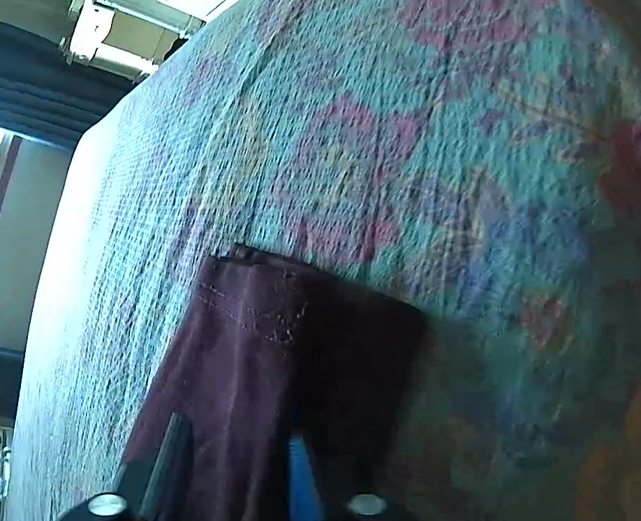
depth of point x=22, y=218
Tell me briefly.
Roughly 3.03 meters.

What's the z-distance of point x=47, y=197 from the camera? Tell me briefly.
3.11 meters from the camera.

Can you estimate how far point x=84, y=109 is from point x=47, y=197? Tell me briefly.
Around 0.83 meters, point to point.

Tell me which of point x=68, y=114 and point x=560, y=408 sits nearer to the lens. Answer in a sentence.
That's point x=560, y=408.

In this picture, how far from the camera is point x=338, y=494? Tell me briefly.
0.08 meters or so.

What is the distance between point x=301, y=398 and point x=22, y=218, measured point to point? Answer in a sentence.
It's about 3.86 meters.

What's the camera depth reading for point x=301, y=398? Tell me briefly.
Around 0.12 meters.

